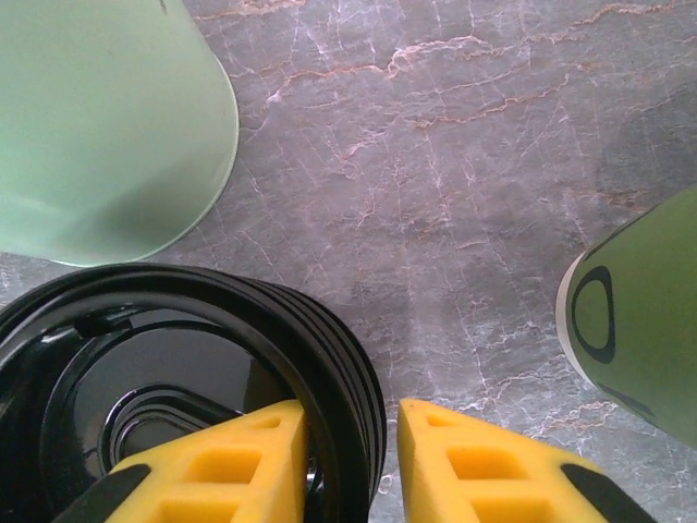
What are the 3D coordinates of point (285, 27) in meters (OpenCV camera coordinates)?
(-0.027, -0.093, 0.172)

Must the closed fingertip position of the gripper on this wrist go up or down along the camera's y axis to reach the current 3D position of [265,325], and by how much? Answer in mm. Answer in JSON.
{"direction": "up", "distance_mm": 22}

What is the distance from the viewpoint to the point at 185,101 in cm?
12.4

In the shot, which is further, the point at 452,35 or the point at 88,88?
the point at 452,35

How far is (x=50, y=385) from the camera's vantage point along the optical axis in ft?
0.315

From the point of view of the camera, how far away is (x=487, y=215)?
15.9 cm

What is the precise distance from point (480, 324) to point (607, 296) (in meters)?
0.049

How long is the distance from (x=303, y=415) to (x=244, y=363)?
24mm

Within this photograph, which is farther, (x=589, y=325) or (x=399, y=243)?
(x=399, y=243)

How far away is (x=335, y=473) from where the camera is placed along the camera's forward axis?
0.264 ft

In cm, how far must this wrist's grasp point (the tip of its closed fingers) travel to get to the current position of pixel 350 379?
0.8

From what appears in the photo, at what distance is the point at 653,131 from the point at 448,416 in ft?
0.486

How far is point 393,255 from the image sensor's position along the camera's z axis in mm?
158

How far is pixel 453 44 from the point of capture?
6.63 inches

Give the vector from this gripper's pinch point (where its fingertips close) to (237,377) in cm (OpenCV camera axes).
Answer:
(-2.8, -0.7, 0.7)

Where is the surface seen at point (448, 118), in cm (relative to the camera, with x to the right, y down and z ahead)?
(3.7, -5.4, 16.4)

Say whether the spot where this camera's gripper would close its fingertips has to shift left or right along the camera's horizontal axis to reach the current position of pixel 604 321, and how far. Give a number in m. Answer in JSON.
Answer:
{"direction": "right", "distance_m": 0.067}

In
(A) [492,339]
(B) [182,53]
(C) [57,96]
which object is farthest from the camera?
(A) [492,339]

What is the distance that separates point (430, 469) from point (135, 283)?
6.5 centimetres

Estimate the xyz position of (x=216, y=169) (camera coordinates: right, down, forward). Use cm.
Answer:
(-5.0, -3.2, 15.4)

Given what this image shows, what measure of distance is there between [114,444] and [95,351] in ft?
0.074

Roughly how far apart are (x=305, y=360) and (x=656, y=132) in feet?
0.533

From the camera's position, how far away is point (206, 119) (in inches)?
5.46

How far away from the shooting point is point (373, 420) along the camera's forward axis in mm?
107

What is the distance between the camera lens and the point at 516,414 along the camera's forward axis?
0.149 meters

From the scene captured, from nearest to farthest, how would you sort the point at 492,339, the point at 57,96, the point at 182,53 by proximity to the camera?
1. the point at 57,96
2. the point at 182,53
3. the point at 492,339

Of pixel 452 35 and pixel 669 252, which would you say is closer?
pixel 669 252
